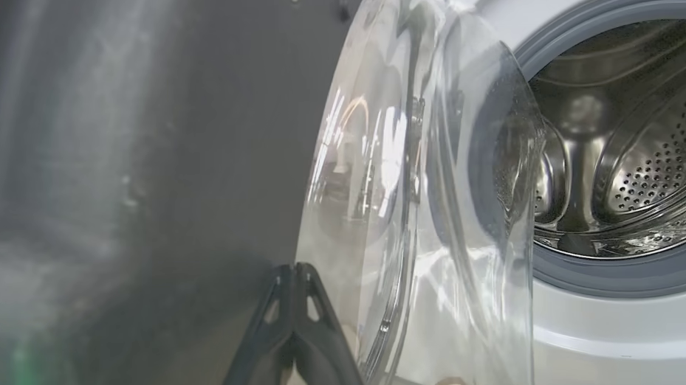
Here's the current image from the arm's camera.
- the spot at pixel (498, 0) range from camera: 37.5 centimetres
- the spot at pixel (661, 355) depth estimate: 43.3 centimetres
- lens-to-spot at pixel (574, 66) distance: 38.8 centimetres
